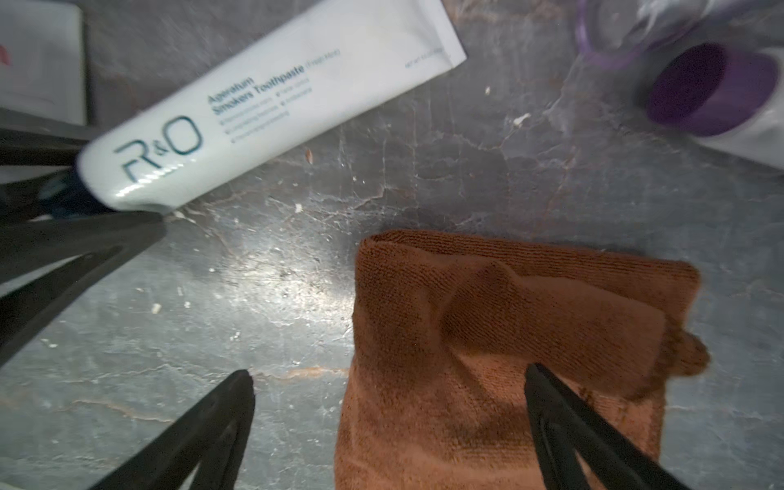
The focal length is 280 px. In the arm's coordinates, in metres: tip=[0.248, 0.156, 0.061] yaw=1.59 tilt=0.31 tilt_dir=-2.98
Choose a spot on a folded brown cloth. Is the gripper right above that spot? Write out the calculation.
Folded brown cloth: pixel (509, 305)
Going straight down, the gripper lands at: (389, 369)
Gap right in the image: about 0.048 m
Gap up in the image: about 0.023 m
Image right, in the arm's axes = (cos(yaw), sin(yaw)) = (cos(1.59), sin(1.59)) = (-0.019, 1.000)
Image up, in the arm's axes = (-sin(yaw), cos(yaw)) = (-1.000, -0.019)
Move = gap right * image right + gap up * image up = 0.048 * (-0.019, 1.000) + 0.023 * (-1.000, -0.019) = (-0.024, 0.048) m
New position = tip + move = (0.248, 0.156) + (-0.024, 0.048) = (0.224, 0.204) m
Length of the move = sqrt((-0.024)^2 + 0.048^2) = 0.054 m
Lined up (within 0.02 m)? 0.054 >= 0.02, so no
